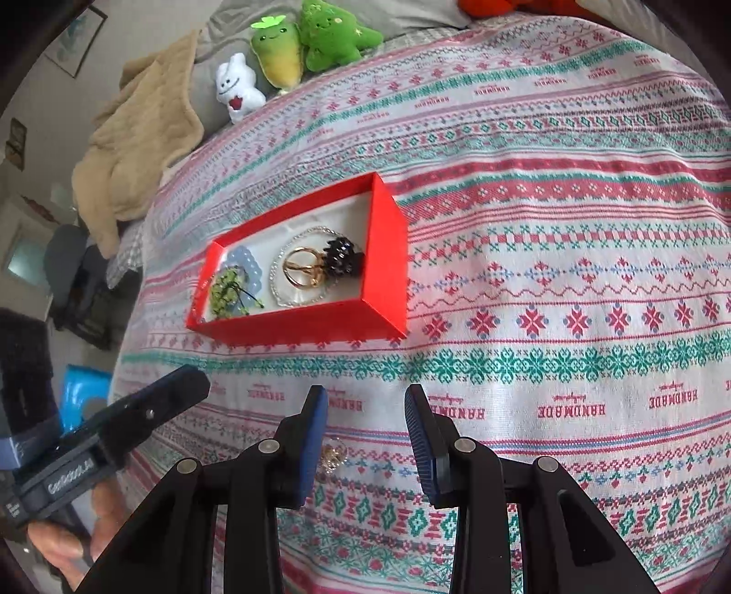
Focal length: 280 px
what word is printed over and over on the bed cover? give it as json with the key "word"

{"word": "handmade"}

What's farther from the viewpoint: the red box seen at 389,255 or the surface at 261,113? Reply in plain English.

Of the red box seen at 389,255 and the surface at 261,113, the one sitting further away is the surface at 261,113.

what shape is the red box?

a rectangular open box

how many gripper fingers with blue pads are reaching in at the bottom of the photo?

there are two gripper fingers.

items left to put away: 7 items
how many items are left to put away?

there are 7 items left to put away.

